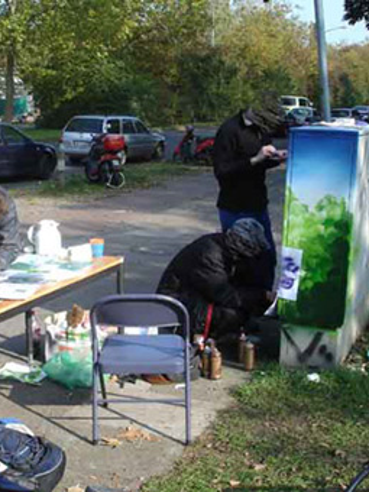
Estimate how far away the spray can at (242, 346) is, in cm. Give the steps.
Edges: (244, 331), (239, 361)
Real span ≈ 22.8 cm
Apparent span = √((244 − 239)² + (361 − 331)²) = 30 px
Focal length ≈ 680 px
Depth = focal length × real span ÷ apparent span = 680 × 22.8 ÷ 30 = 516.8 cm
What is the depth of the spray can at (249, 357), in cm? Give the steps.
Edges: (249, 341), (249, 371)
Real span ≈ 22.4 cm
Apparent span = 371 − 341 = 30 px
Depth = focal length × real span ÷ apparent span = 680 × 22.4 ÷ 30 = 507.7 cm
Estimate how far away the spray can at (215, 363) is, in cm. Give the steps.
Edges: (214, 342), (213, 380)
Real span ≈ 27.3 cm
Apparent span = √((214 − 213)² + (380 − 342)²) = 38 px
Depth = focal length × real span ÷ apparent span = 680 × 27.3 ÷ 38 = 488.5 cm
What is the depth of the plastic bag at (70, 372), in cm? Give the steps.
Edges: (42, 370), (92, 370)
Real span ≈ 35.9 cm
Apparent span = 92 − 42 = 50 px
Depth = focal length × real span ÷ apparent span = 680 × 35.9 ÷ 50 = 488.2 cm
